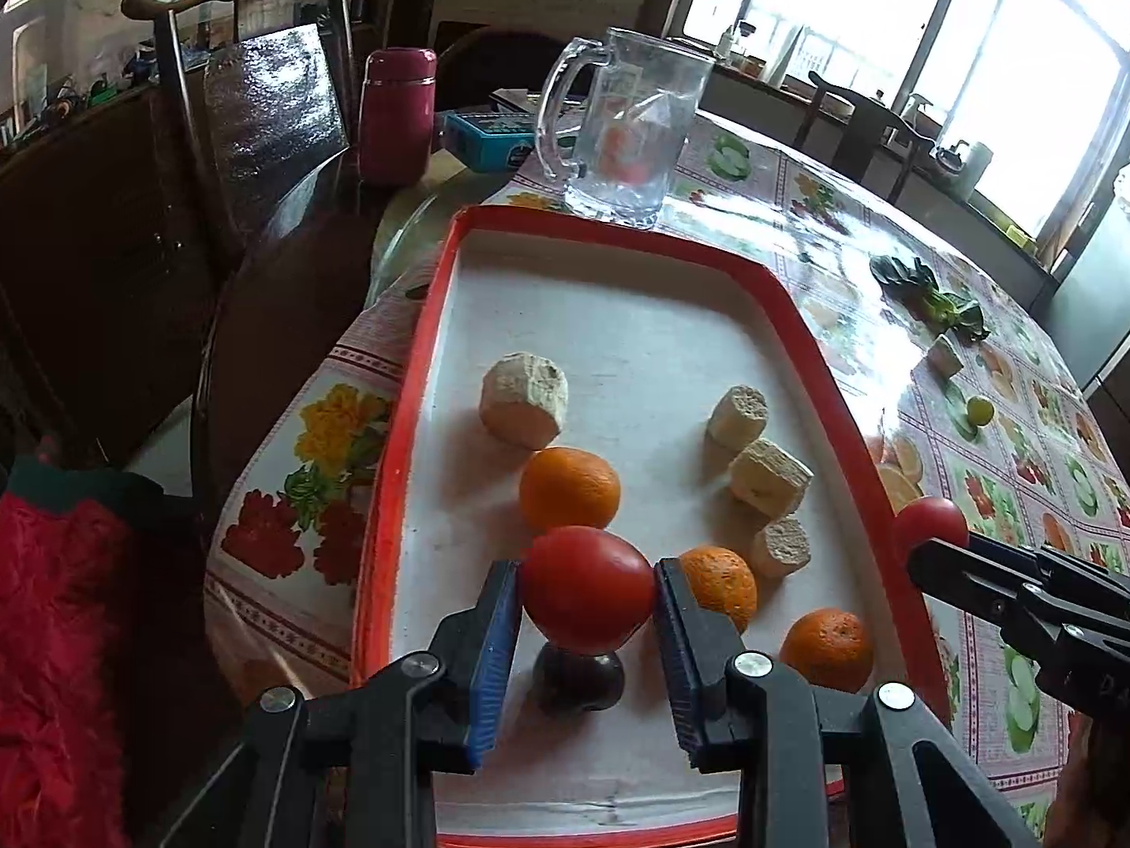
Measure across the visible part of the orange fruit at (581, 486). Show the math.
True size ≈ 3.4 cm
Endpoints: (519, 492), (619, 484)
Apparent size = √((619 - 519)² + (492 - 484)²) = 100 px
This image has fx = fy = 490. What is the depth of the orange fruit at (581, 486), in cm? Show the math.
Depth = focal length × true size / apparent size = 490 × 3.4 / 100 = 16.7 cm
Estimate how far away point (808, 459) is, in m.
0.234
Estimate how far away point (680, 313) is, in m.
0.283
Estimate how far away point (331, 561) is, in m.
0.154
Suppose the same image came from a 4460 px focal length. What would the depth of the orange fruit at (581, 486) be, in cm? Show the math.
Depth = focal length × true size / apparent size = 4460 × 3.4 / 100 = 151.6 cm
